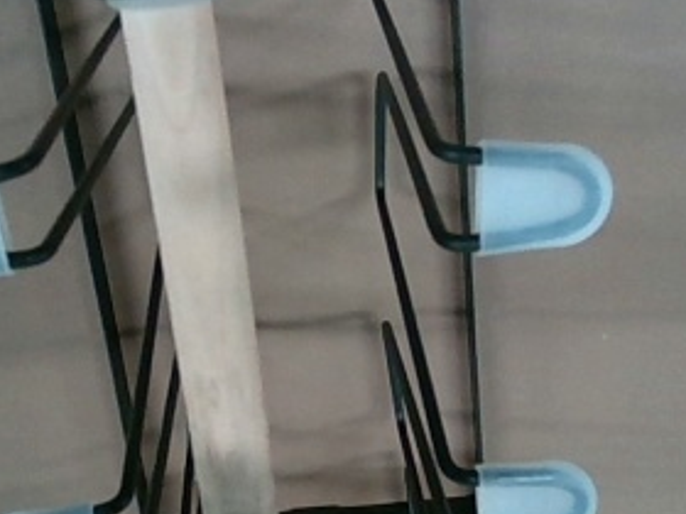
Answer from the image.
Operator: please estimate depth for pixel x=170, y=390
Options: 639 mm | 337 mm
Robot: 337 mm
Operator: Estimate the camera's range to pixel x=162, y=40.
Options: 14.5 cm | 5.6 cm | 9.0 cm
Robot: 14.5 cm
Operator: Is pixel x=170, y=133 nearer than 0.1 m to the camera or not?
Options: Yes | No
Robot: No
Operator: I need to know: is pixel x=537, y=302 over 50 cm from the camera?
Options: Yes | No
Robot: No
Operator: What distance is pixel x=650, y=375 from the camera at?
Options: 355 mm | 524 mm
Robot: 355 mm
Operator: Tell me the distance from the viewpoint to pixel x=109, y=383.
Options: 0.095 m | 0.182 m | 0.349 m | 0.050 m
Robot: 0.349 m
